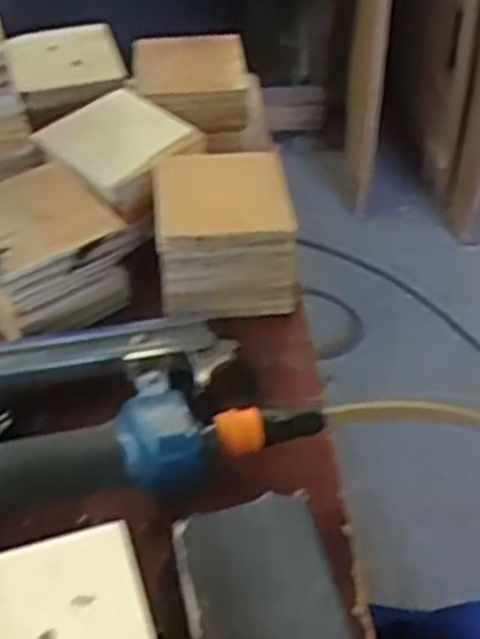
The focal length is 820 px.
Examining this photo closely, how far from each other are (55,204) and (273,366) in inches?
7.18

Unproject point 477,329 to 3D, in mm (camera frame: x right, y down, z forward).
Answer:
(425, 19, 1472)

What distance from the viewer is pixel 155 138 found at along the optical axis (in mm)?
608

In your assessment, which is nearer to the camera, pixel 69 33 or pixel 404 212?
pixel 69 33

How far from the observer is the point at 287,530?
0.43m

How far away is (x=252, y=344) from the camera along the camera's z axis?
0.57m

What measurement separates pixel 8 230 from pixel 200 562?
0.806 feet

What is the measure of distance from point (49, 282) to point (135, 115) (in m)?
0.17

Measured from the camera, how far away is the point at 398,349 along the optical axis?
137.1 centimetres

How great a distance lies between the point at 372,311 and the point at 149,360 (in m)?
0.99

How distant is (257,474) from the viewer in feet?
1.64

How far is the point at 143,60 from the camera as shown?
2.268 ft

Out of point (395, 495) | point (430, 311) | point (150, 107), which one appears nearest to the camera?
point (150, 107)

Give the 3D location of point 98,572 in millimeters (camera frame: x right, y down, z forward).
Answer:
(-62, 110, 353)

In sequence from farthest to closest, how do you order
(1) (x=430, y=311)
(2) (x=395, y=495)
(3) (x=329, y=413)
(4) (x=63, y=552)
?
(1) (x=430, y=311), (2) (x=395, y=495), (3) (x=329, y=413), (4) (x=63, y=552)

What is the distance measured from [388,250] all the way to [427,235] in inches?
4.25

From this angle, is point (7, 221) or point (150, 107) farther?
point (150, 107)

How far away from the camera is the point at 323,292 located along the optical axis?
1487mm

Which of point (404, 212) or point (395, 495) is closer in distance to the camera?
point (395, 495)

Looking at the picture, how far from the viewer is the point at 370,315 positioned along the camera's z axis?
1.46m

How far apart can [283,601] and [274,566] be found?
0.02m

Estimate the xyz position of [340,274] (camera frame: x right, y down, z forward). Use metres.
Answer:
(0.185, -0.082, 1.512)

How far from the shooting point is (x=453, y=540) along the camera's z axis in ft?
3.93
